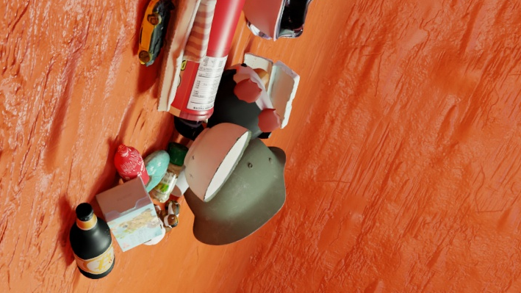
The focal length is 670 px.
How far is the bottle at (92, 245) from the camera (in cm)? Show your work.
Edges: (81, 202), (100, 278)
True span ≈ 11.2 cm
Span in the image = √((100 − 81)² + (278 − 202)²) = 78 px
Depth = focal length × true span ÷ span in the image = 670 × 11.2 ÷ 78 = 96.2 cm
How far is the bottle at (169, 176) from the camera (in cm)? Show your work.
Edges: (181, 143), (158, 202)
True span ≈ 11.6 cm
Span in the image = √((181 − 158)² + (202 − 143)²) = 63 px
Depth = focal length × true span ÷ span in the image = 670 × 11.6 ÷ 63 = 123.4 cm
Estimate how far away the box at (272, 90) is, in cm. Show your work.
Edges: (295, 73), (281, 127)
True span ≈ 12.9 cm
Span in the image = √((295 − 281)² + (127 − 73)²) = 56 px
Depth = focal length × true span ÷ span in the image = 670 × 12.9 ÷ 56 = 154.3 cm
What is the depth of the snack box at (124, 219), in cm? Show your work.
Edges: (117, 185), (143, 243)
True span ≈ 10.1 cm
Span in the image = √((143 − 117)² + (243 − 185)²) = 64 px
Depth = focal length × true span ÷ span in the image = 670 × 10.1 ÷ 64 = 105.7 cm
